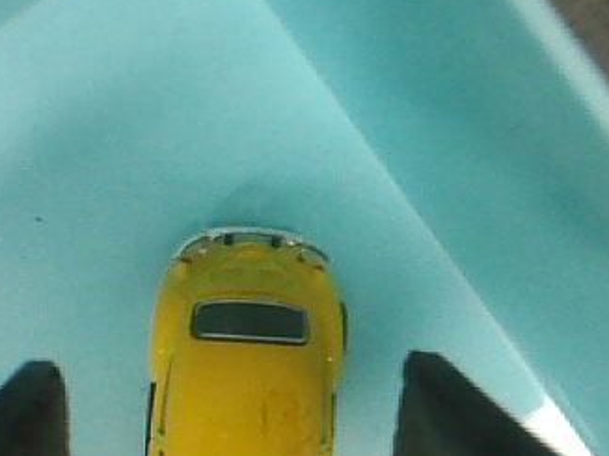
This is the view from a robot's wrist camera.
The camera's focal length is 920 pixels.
What's nearer the camera in this picture, the surface at x=17, y=56 or the surface at x=481, y=23? surface at x=481, y=23
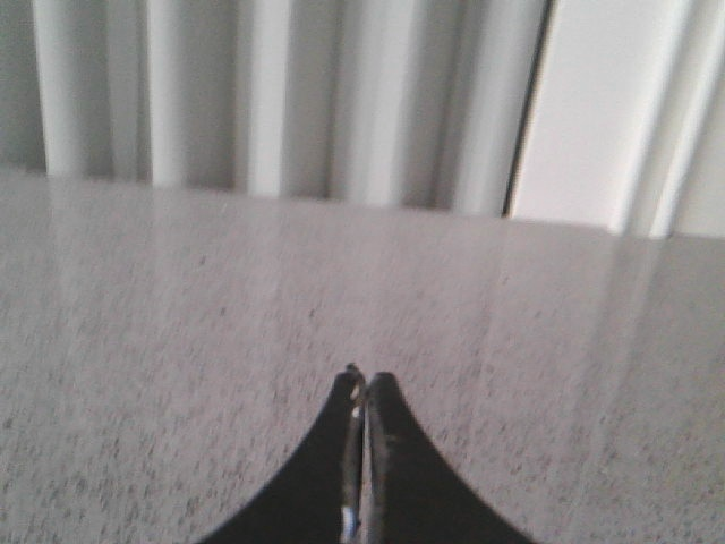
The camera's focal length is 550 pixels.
What's nearer the camera in this picture, the surface at x=239, y=325 or the surface at x=211, y=74? surface at x=239, y=325
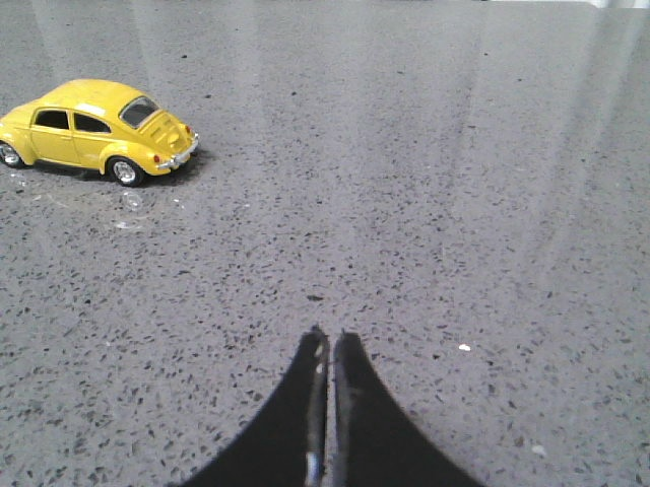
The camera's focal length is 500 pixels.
What's nearer the camera in this picture, the surface at x=597, y=283 or the surface at x=307, y=356? surface at x=307, y=356
